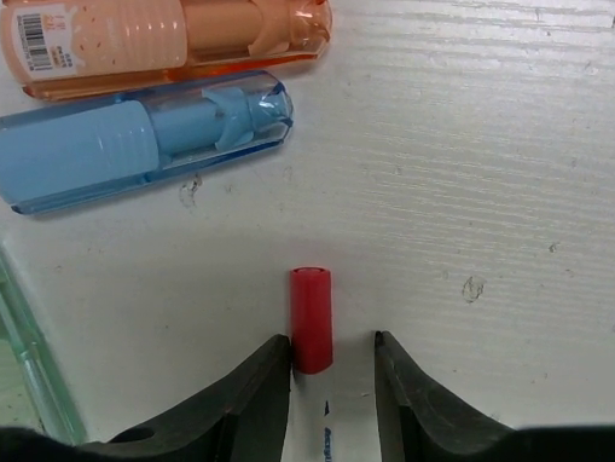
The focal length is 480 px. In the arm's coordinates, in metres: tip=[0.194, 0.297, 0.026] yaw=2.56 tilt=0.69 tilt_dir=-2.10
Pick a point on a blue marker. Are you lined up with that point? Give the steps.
Blue marker: at (61, 156)
Spot straight below the gripper: (332, 343)
Offset right in the image ≈ -0.070 m
Offset up in the image ≈ 0.058 m
Image right, in the arm's axes = (cos(yaw), sin(yaw)) = (cos(2.56), sin(2.56)) = (-0.836, 0.549)
Image up, in the arm's axes = (-sin(yaw), cos(yaw)) = (-0.549, -0.836)
Move = offset right × image right + offset up × image up = -0.070 × (-0.836, 0.549) + 0.058 × (-0.549, -0.836) = (0.027, -0.087) m
New position = tip + move = (0.194, 0.297) + (0.027, -0.087) = (0.221, 0.210) m
Length of the move = √(0.027² + (-0.087)²) = 0.091 m
Lined up (within 0.02 m)? 0.091 ≥ 0.02, so no
